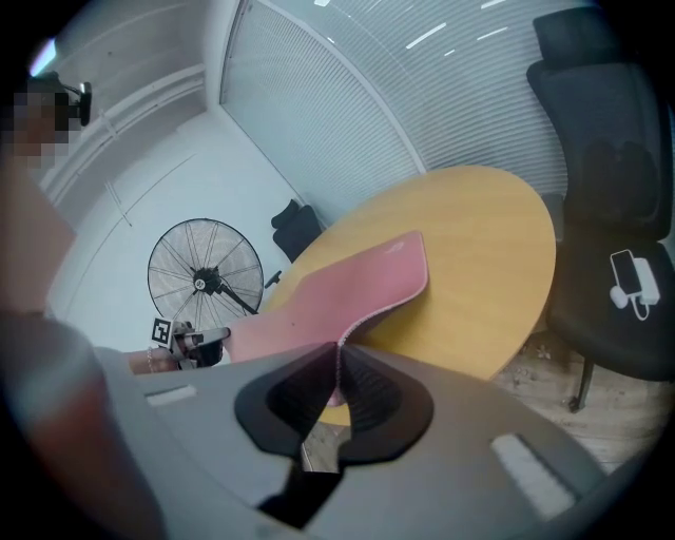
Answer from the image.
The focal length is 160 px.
From the camera's point of view, which is nearer: pixel (314, 322) or the desk at (485, 265)?
=> The desk at (485, 265).
What distance separates pixel (460, 306) from the camera?
=> Approx. 17.4 centimeters.
Looking at this photo, is pixel (466, 357) or pixel (323, 168) farther from where the picture was taken?
=> Pixel (323, 168).
Distance of pixel (454, 352) from the lens?
=> Approx. 14.0 centimeters.
what is distance of pixel (213, 253) to the camera
=> Approx. 86.6 centimeters.
If I'm looking through this camera, how far away is pixel (233, 276)?
=> Approx. 93.4 centimeters.
How much distance lies between pixel (233, 276) and the desk at (485, 265), point to point?
=> Approx. 118.2 centimeters.
